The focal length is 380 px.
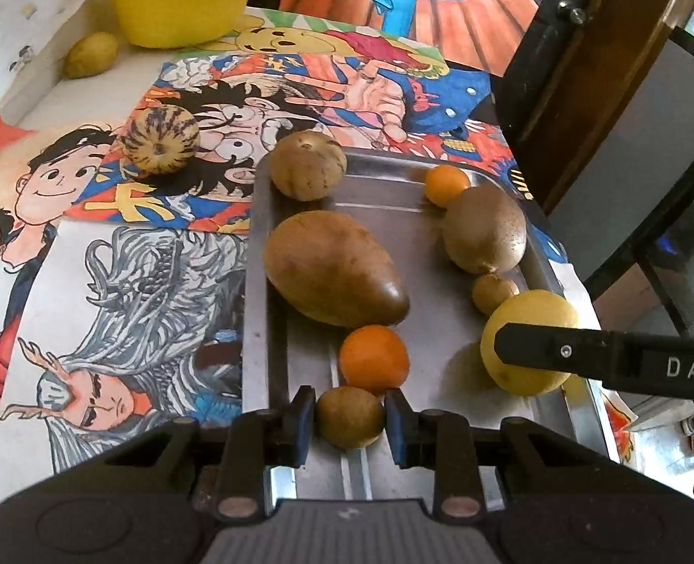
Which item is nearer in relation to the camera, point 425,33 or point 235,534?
point 235,534

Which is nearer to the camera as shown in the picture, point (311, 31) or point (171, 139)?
point (171, 139)

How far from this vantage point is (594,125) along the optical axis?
690 millimetres

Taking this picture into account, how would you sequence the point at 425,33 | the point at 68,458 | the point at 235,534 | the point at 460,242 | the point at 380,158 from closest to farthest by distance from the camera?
the point at 235,534
the point at 68,458
the point at 460,242
the point at 380,158
the point at 425,33

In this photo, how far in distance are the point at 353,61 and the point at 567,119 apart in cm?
71.3

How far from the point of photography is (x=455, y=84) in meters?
0.371

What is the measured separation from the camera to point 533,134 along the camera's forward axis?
931mm

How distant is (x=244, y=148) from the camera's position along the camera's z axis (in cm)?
26.9

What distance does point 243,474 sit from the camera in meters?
0.067

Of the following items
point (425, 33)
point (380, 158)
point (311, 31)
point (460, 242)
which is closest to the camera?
point (460, 242)

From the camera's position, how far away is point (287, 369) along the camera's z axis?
0.173 meters

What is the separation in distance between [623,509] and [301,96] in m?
0.376

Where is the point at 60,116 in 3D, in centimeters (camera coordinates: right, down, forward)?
(-27.2, -16.2, 26.0)

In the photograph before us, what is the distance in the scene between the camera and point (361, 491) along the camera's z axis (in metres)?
0.146

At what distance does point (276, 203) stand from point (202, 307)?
0.269 feet

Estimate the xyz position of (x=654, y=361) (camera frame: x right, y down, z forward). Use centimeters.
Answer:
(9.7, 2.4, 8.9)

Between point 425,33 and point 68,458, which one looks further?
point 425,33

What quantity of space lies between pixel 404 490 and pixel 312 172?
0.179 m

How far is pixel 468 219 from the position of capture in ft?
0.710

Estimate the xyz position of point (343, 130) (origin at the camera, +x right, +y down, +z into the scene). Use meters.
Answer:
(-0.003, -0.132, 0.314)

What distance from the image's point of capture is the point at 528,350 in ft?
0.467

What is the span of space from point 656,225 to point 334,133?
0.633 m

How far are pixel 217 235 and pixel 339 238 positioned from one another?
8.6 cm
